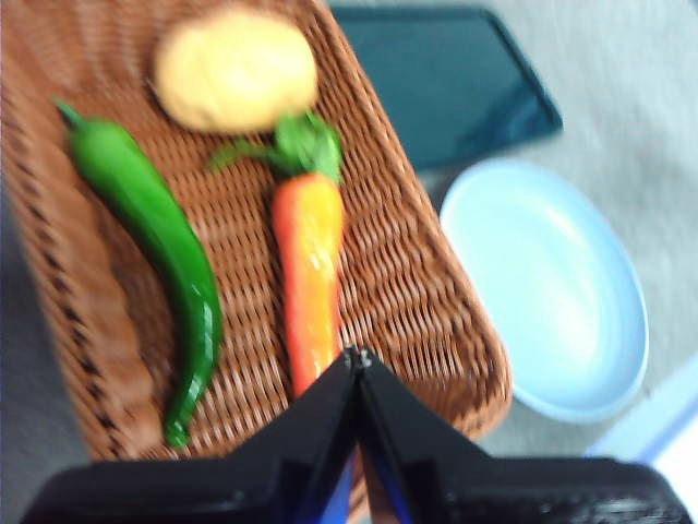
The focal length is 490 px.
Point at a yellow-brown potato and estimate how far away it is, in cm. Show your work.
Pixel: (235, 71)
Edge pixels: (160, 103), (306, 42)
Size in pixels = sqrt((306 - 160)^2 + (103 - 42)^2) = 158 px
Real size: about 8.9 cm
Distance = focal length * real size / size in pixels = 490 * 8.9 / 158 = 27.6 cm
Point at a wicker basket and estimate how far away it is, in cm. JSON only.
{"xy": [436, 274], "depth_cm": 28.3}
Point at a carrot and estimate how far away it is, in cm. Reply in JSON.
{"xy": [308, 278], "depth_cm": 26.5}
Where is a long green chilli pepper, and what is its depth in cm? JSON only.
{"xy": [154, 234], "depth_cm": 23.6}
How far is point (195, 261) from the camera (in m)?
0.239
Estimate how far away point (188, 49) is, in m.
0.257
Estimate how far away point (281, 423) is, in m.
0.089
